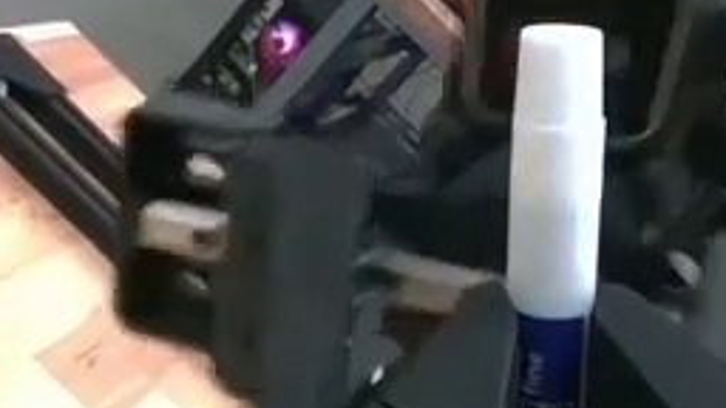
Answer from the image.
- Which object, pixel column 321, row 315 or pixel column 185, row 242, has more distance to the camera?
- pixel column 185, row 242
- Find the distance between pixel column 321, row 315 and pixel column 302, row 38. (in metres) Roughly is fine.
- about 2.3 metres
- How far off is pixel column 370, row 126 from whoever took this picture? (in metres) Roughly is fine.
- about 2.8 metres
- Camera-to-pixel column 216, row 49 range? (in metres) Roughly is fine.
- about 2.6 metres
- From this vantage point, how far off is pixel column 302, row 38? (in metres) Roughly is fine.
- about 2.4 metres
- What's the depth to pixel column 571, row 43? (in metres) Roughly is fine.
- about 0.1 metres
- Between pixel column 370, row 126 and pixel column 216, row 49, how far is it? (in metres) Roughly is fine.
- about 0.5 metres
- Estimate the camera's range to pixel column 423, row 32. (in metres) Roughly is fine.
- about 1.8 metres
